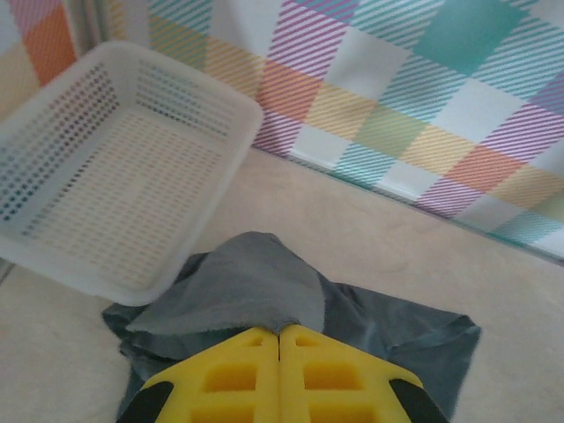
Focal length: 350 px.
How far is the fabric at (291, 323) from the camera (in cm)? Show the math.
True size ≈ 54.6 cm
Endpoints: (104, 320), (477, 327)
Size in pixels = sqrt((477 - 104)^2 + (327 - 320)^2) = 373 px
Depth = focal length * true size / size in pixels = 350 * 54.6 / 373 = 51.2 cm
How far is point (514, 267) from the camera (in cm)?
65.0
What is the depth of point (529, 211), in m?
0.62
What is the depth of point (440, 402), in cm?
47.8
